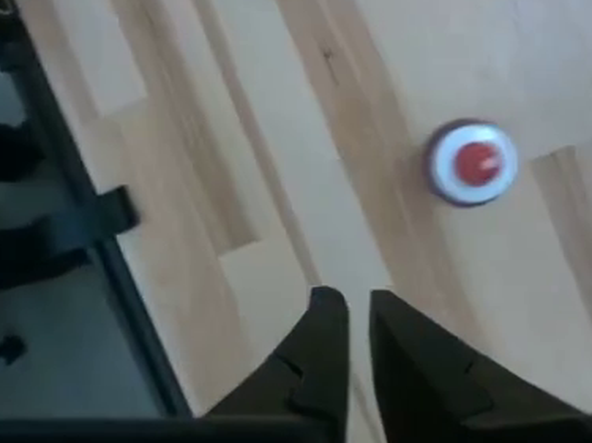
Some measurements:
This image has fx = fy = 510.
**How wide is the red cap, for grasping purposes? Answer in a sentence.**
I'd put it at 1.5 cm.

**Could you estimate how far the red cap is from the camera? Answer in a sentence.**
It's 17.4 cm away.

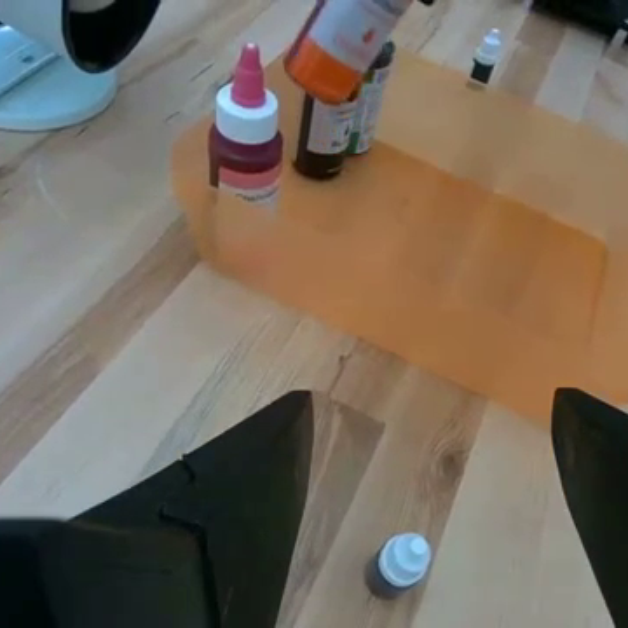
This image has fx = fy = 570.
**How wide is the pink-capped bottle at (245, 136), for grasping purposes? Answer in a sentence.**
I'd put it at 2.7 cm.

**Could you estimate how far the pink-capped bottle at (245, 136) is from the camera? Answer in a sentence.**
It's 24.8 cm away.

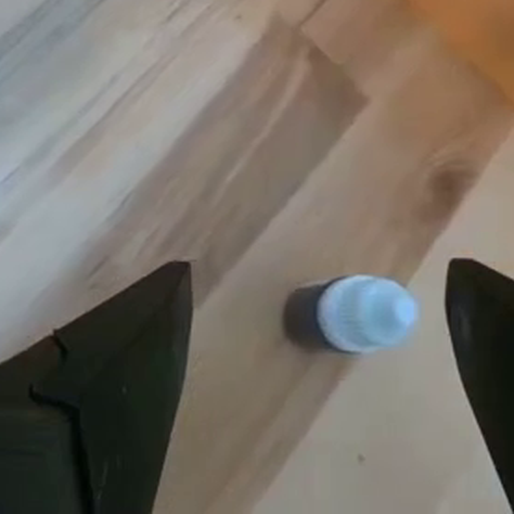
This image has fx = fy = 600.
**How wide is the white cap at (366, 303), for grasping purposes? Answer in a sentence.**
I'd put it at 1.7 cm.

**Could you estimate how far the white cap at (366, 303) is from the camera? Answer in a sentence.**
It's 13.0 cm away.

